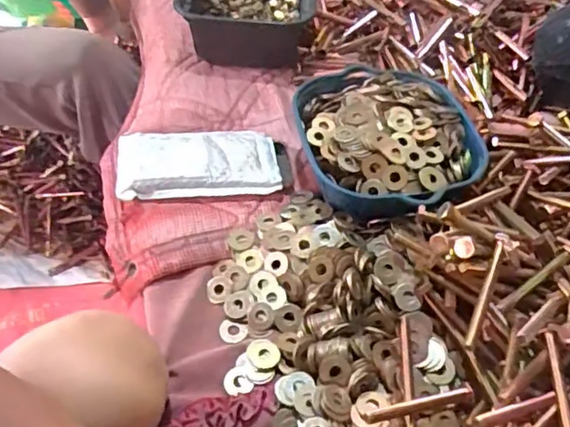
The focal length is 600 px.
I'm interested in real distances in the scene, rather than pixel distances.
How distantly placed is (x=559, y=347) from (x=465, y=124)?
26.2cm

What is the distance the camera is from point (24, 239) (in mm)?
1114

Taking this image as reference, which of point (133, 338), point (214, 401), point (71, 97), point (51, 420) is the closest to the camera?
point (51, 420)

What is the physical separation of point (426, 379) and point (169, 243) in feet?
0.853

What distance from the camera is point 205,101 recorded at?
2.244 ft

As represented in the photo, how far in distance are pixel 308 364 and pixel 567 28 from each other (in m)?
0.511

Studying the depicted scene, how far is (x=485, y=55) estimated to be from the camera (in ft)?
2.511

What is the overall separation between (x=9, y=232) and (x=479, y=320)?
3.064ft

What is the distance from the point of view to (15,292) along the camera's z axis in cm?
106.8

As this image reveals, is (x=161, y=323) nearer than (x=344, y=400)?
No

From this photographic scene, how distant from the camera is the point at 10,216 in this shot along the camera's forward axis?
44.53 inches

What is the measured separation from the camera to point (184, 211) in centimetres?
59.4

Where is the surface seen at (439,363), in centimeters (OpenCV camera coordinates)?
(12.9, 12.5, 50.0)

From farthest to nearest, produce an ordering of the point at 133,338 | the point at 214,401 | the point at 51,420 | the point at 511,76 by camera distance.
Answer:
the point at 511,76 > the point at 214,401 > the point at 133,338 > the point at 51,420

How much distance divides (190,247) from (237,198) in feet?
0.236

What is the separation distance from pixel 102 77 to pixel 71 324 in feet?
1.594

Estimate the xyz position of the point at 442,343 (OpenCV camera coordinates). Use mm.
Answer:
(134, 110, 509)

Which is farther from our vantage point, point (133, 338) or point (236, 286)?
point (236, 286)

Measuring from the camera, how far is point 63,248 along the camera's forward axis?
1115 mm

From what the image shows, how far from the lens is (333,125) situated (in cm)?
60.2

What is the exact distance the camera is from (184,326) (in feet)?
1.744

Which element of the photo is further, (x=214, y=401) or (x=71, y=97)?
(x=71, y=97)

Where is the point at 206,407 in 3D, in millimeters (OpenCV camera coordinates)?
(-60, 148, 468)
